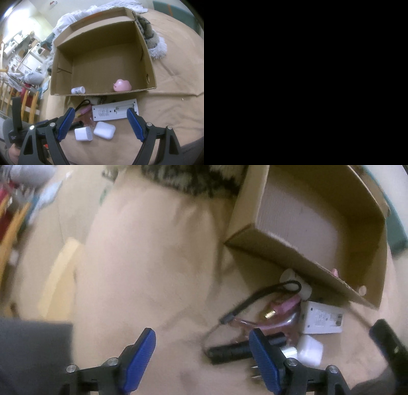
- Identify the one closer to the camera: the open cardboard box located at (x=149, y=60) or the white plug adapter located at (x=83, y=133).
- the open cardboard box
- Find the depth of the small white bottle located at (x=78, y=90). No need to be exact.
- 0.26 m
- How far apart, point to point, are the white earbud case located at (x=104, y=130) and the white remote control located at (x=114, y=112)? No need to be exact.
- 0.05 m
- Estimate depth: the spot at (x=65, y=76). No need to be exact.
- 0.28 m
- Compared with the white earbud case located at (x=104, y=130), is the pink clam-shaped case located at (x=122, y=85) closer to the camera? Return a boolean.
- false
- which is deeper the spot at (x=93, y=86) or the white remote control located at (x=114, y=112)
- the spot at (x=93, y=86)
- How much distance separates the camera from the spot at (x=112, y=139)? No need to be exact.
- 0.17 m
